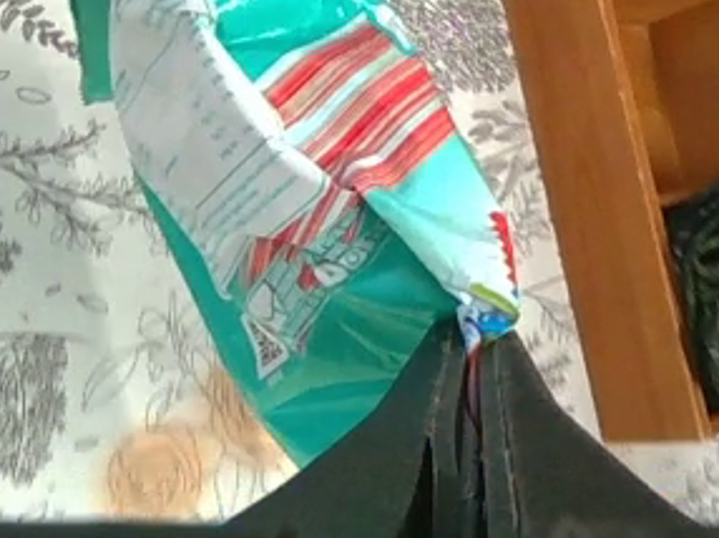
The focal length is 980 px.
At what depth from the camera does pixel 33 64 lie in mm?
281

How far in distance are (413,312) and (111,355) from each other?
16.0cm

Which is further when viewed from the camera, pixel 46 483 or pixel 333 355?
pixel 46 483

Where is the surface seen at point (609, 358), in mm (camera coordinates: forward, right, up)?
(376, 98, -35)

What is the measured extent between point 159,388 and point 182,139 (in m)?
0.154

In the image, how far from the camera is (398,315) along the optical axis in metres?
0.143

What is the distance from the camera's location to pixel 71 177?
0.283 m

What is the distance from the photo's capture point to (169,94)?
14.6cm

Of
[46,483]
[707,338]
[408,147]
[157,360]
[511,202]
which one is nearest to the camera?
[408,147]

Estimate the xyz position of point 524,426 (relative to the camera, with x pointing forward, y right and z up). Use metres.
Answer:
(0.100, 0.017, -0.016)

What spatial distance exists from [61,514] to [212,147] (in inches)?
6.29

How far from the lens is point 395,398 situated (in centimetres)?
11.2

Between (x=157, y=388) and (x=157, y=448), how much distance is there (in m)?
0.017

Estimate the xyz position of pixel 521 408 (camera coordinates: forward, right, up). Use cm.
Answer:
(10.6, 1.8, -1.5)

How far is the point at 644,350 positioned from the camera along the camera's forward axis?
0.360m

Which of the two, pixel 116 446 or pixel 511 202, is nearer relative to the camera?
pixel 116 446

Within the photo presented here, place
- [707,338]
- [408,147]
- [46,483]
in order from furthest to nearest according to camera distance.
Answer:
[707,338], [46,483], [408,147]

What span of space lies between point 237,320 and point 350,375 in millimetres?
22

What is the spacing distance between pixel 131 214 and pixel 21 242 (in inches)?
1.24

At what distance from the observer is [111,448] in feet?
0.914

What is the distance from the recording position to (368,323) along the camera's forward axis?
14.6 cm

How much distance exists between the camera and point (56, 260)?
0.910ft

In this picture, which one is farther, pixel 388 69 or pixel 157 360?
pixel 157 360
